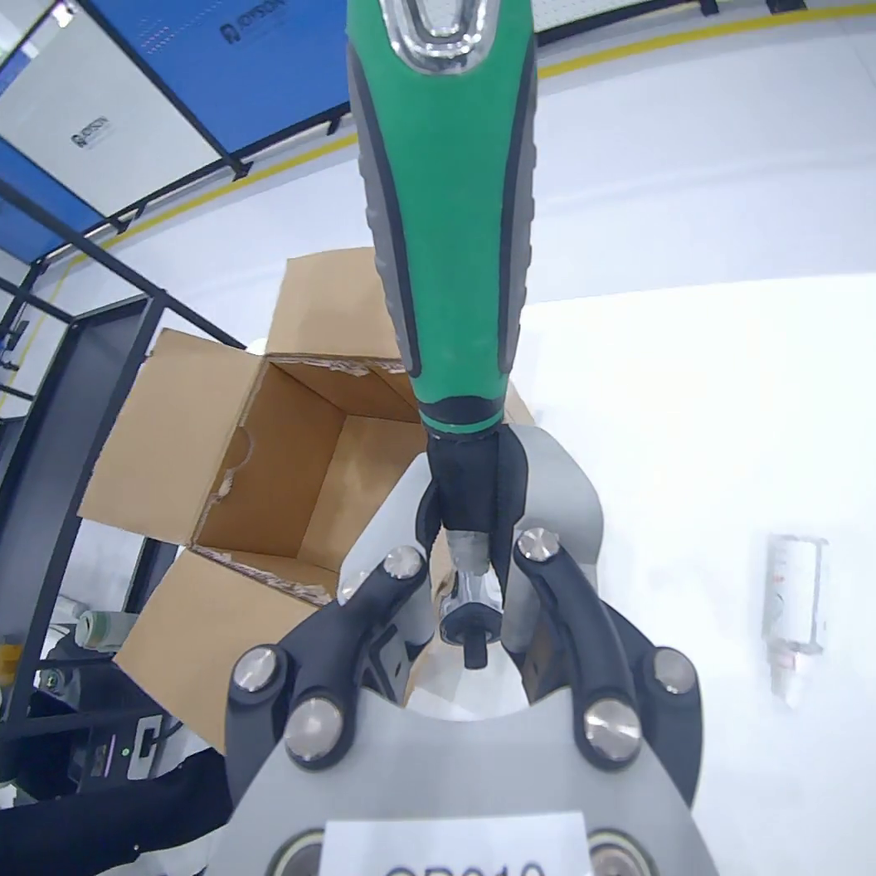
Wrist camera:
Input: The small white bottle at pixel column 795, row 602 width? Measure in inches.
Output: 1.9 in
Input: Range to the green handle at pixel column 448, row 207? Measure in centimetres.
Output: I'd say 6.0 cm.
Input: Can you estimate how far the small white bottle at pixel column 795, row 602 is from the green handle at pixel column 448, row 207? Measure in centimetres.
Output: Roughly 40.5 cm.
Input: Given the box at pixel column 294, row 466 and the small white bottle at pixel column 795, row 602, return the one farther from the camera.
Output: The box, it's more distant.
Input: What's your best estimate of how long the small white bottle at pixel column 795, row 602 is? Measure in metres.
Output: That's around 0.140 m.
